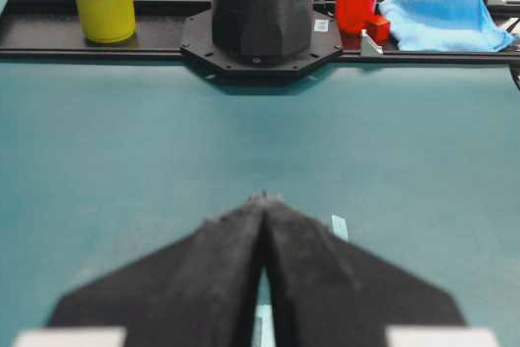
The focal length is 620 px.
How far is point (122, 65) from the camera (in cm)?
77.4
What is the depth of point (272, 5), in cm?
67.5
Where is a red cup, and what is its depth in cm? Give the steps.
Pixel: (356, 1)
Edges: (335, 4), (375, 4)
Size in pixels = 375 − 335 = 40 px
Actual size ≈ 5.1 cm
Distance = focal length × actual size ÷ size in pixels = 620 × 5.1 ÷ 40 = 79.0 cm
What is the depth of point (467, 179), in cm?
58.7
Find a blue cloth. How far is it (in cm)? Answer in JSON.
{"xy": [446, 19], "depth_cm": 86.0}
